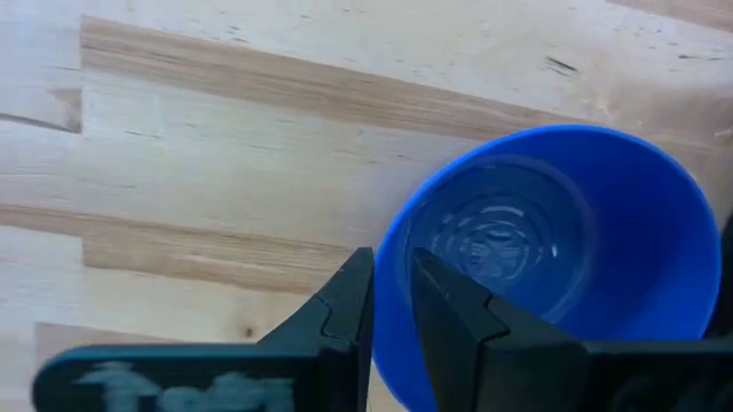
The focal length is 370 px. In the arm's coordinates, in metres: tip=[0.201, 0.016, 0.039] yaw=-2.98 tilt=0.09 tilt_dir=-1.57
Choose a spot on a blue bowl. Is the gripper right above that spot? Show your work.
Blue bowl: at (566, 215)
Where the gripper would land: (388, 215)
Gap right in the picture ≈ 0.075 m
Gap up in the picture ≈ 0.001 m
Picture right, in the arm's axes = (cos(yaw), sin(yaw)) = (cos(-2.98), sin(-2.98)) = (-0.987, -0.161)
Picture up, in the arm's axes = (-sin(yaw), cos(yaw)) = (0.161, -0.987)
Move = gap right * picture right + gap up * picture up = 0.075 * (-0.987, -0.161) + 0.001 * (0.161, -0.987) = (-0.074, -0.013) m
Goal = tip + move = (0.201, 0.016) + (-0.074, -0.013) = (0.127, 0.003) m
Length of the move = sqrt((-0.074)^2 + (-0.013)^2) = 0.075 m
Lined up (within 0.02 m)? 0.075 >= 0.02, so no
